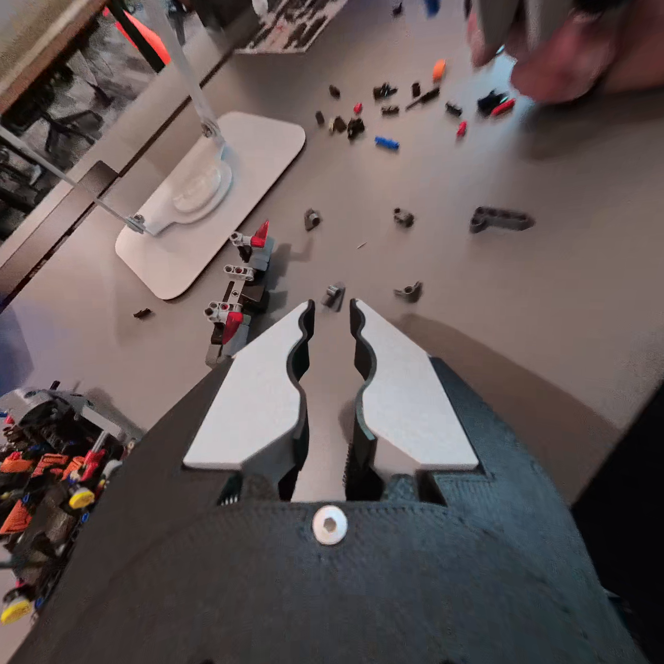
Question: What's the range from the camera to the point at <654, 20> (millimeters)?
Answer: The depth is 143 mm.

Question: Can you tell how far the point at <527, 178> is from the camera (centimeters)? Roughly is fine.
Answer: Roughly 18 cm from the viewpoint.

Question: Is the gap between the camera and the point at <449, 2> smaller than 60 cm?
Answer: yes

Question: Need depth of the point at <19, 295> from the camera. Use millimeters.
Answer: Around 386 mm.

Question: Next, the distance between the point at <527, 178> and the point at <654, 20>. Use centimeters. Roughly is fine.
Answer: Estimated: 8 cm.

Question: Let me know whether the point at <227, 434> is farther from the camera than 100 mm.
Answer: no

